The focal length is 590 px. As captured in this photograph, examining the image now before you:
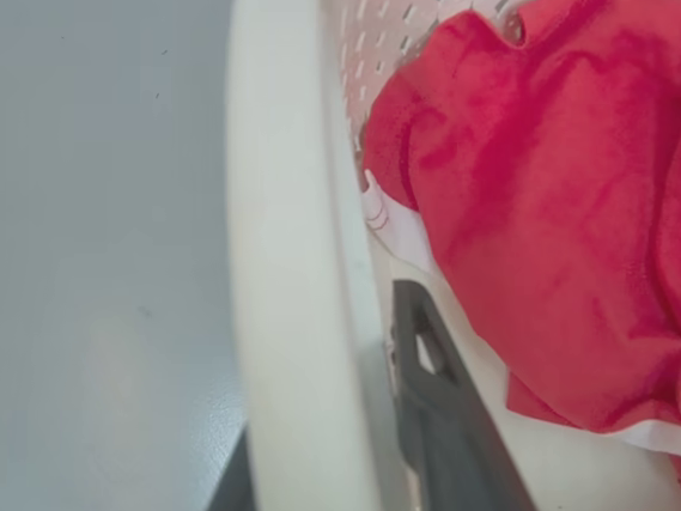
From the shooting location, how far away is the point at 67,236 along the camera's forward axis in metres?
0.344

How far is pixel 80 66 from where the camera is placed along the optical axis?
0.389 metres

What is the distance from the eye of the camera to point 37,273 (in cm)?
33.7

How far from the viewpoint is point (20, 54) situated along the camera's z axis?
0.414m
